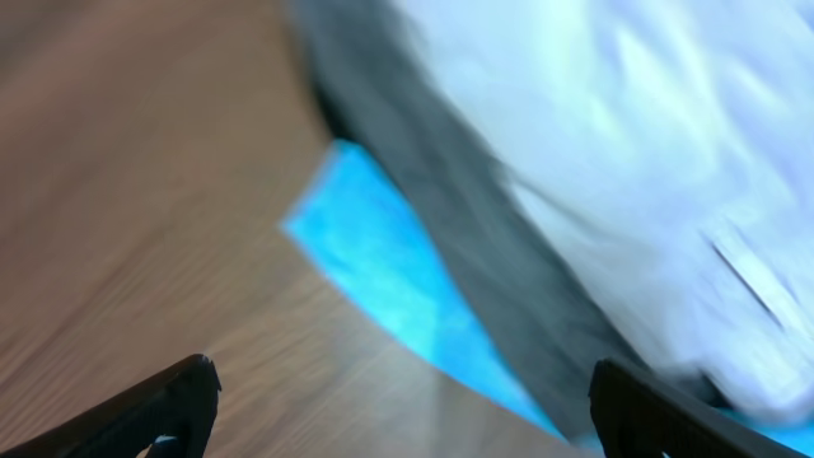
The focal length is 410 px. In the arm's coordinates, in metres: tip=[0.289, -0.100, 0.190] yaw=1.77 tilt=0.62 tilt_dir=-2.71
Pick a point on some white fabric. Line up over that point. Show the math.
White fabric: pixel (634, 101)
Spot straight below the gripper: (449, 325)
Gap right in the picture ≈ 0.108 m
Gap up in the picture ≈ 0.128 m
Picture right, in the arm's axes = (cos(yaw), sin(yaw)) = (cos(1.77), sin(1.77)) = (-0.198, 0.980)
Picture up, in the arm's axes = (-sin(yaw), cos(yaw)) = (-0.980, -0.198)
Move = gap right * picture right + gap up * picture up = 0.108 * (-0.198, 0.980) + 0.128 * (-0.980, -0.198) = (-0.147, 0.080) m
Goal = tip + move = (0.289, -0.100) + (-0.147, 0.080) = (0.142, -0.020) m
Length of the move = sqrt((-0.147)^2 + 0.080^2) = 0.167 m
Lined up before the move (within 0.02 m)? 0.167 >= 0.02, so no
